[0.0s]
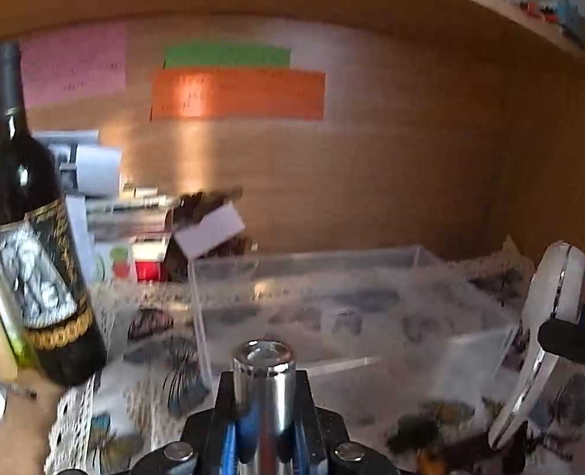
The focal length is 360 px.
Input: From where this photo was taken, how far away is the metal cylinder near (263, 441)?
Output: ~8.5 cm
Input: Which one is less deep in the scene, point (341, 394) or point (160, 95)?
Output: point (341, 394)
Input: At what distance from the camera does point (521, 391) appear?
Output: ~17.3 cm
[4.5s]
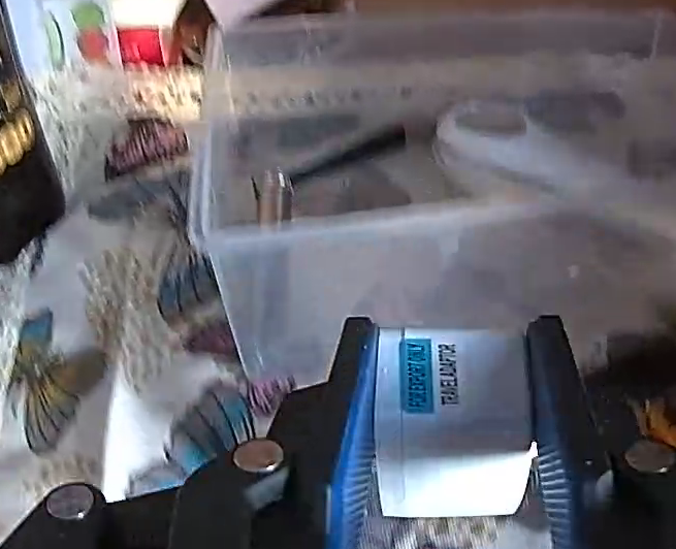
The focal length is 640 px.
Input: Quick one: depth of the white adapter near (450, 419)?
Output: ~10.8 cm
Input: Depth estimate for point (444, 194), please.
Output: ~30.1 cm
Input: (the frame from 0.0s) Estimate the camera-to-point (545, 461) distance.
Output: ~19.8 cm
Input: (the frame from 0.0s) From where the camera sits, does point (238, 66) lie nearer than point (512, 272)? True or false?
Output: true
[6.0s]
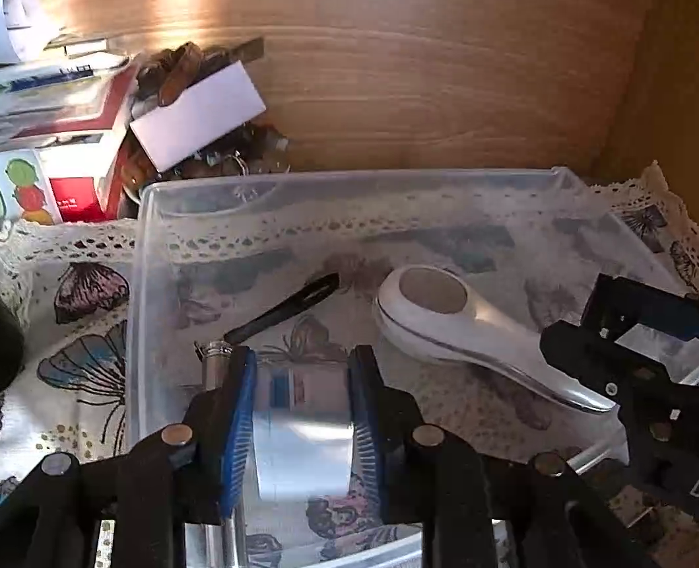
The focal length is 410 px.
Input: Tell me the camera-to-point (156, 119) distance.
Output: ~18.6 cm
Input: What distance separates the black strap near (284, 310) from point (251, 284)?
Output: ~2.6 cm
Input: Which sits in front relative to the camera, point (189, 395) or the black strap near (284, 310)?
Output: point (189, 395)
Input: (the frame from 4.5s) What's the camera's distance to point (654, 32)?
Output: ~31.1 cm
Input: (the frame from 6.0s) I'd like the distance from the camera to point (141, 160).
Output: ~20.0 cm
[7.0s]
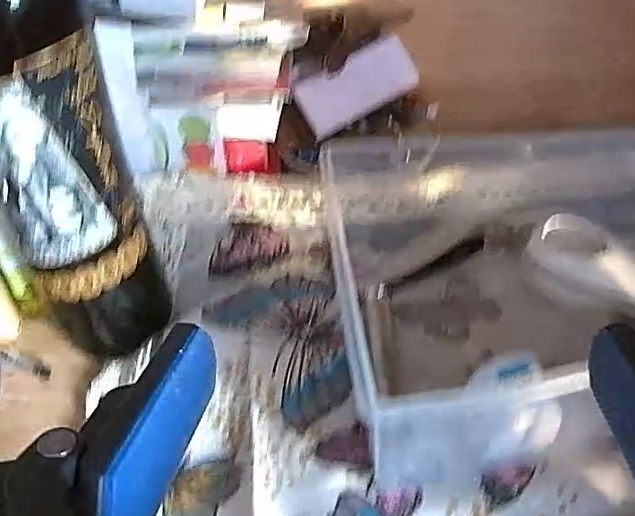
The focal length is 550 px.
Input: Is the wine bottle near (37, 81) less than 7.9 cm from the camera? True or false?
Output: false
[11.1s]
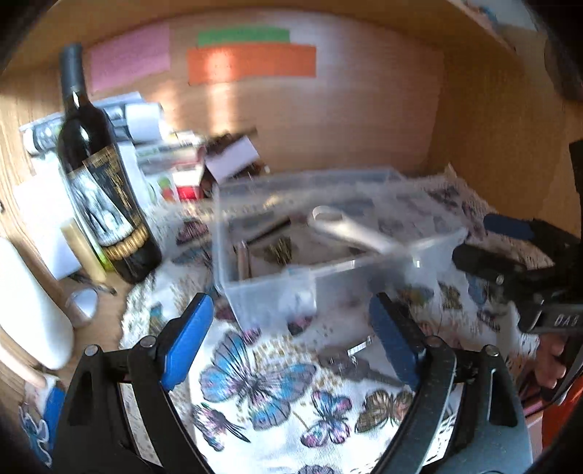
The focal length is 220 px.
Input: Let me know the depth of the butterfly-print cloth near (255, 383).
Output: ~15.2 cm
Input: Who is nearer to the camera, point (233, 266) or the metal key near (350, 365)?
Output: the metal key near (350, 365)
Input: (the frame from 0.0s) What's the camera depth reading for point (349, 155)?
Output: ~46.9 cm
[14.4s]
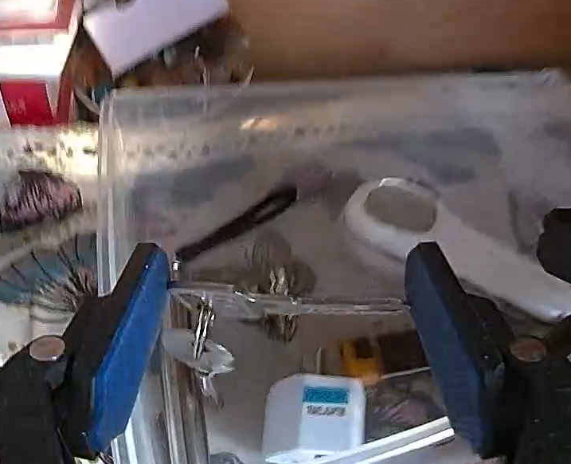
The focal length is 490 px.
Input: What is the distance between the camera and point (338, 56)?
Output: ~35.8 cm
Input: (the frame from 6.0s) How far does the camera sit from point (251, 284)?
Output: ~22.1 cm
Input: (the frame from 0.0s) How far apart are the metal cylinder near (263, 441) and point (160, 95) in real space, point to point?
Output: ~38.7 cm
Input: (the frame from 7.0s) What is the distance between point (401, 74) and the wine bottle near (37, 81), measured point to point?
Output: ~21.0 cm
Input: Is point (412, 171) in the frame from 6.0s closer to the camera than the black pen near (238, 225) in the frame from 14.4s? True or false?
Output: true
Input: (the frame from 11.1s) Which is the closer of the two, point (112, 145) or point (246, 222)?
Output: point (112, 145)
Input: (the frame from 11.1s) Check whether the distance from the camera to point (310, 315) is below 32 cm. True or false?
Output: true
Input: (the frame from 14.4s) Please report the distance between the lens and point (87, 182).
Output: ~23.7 cm
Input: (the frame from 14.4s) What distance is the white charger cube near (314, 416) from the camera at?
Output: ~15.6 cm
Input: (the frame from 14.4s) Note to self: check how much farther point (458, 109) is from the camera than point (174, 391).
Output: ~14.0 cm
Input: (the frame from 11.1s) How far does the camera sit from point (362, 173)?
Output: ~29.9 cm
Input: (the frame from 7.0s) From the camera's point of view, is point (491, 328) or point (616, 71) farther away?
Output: point (616, 71)
